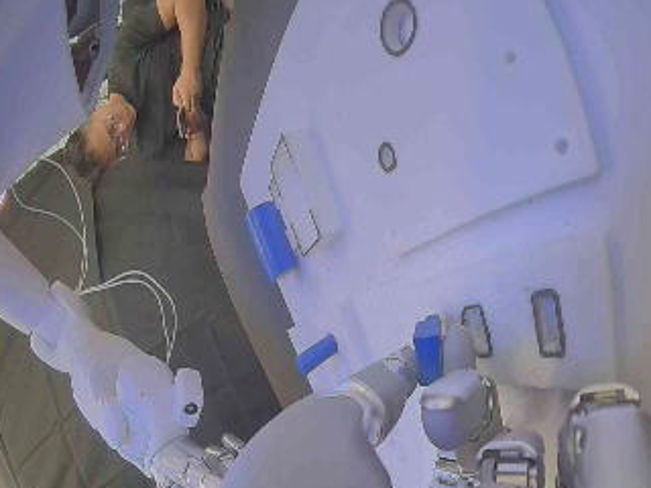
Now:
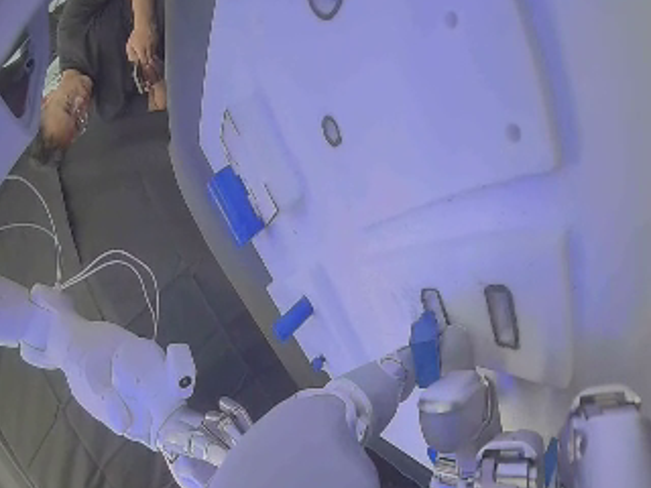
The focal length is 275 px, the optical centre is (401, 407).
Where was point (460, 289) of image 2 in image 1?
[506, 301]
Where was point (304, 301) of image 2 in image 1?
[328, 338]
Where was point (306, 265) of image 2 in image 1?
[335, 304]
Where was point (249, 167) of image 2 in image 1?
[293, 198]
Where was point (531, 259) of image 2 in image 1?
[577, 259]
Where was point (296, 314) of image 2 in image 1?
[318, 351]
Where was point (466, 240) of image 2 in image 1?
[513, 253]
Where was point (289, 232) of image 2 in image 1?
[322, 270]
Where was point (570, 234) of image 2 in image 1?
[609, 237]
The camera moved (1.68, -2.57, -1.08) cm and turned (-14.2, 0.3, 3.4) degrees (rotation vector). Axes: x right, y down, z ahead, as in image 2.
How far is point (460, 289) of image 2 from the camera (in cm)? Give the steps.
In image 1: (506, 301)
Lens distortion: too large to triangulate
Depth by eye ≈ 11.0 cm
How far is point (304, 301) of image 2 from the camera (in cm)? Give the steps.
In image 1: (328, 338)
Lens distortion: too large to triangulate
Depth by eye ≈ 22.3 cm
